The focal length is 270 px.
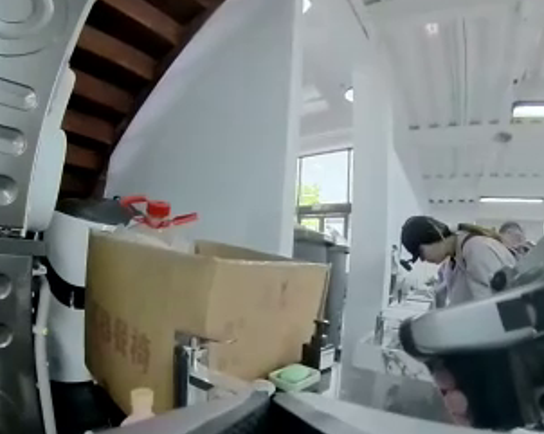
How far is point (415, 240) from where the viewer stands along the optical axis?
108.0cm

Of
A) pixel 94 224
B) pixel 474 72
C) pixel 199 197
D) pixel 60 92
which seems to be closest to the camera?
pixel 60 92

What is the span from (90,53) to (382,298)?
2.201 m

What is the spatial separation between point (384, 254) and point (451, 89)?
6.325 ft

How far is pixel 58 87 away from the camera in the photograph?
0.509 metres

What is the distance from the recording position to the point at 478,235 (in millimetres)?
976

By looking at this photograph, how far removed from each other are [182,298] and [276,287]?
0.715ft

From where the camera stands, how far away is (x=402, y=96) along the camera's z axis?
2.575 metres

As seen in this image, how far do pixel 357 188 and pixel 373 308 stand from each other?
0.803 m

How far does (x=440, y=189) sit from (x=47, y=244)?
196.66 inches

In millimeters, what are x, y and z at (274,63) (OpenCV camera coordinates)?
(13, -727, 1239)

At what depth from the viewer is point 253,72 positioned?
130.5cm

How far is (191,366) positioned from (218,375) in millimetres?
43

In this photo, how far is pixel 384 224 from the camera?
1.653 m

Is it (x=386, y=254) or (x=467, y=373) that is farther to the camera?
(x=386, y=254)

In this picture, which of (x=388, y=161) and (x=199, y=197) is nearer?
(x=199, y=197)

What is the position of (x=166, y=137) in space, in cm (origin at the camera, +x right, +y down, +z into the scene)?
(-64.9, -50.7, 164.2)

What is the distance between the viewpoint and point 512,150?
2.941 metres

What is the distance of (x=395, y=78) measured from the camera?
2.334m

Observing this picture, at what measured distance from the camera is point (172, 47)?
1.492m

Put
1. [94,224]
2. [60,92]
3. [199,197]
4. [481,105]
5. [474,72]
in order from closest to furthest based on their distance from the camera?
1. [60,92]
2. [94,224]
3. [199,197]
4. [474,72]
5. [481,105]

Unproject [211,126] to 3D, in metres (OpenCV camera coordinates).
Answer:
(-0.310, -0.474, 1.400)

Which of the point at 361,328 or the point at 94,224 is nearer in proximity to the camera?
the point at 94,224
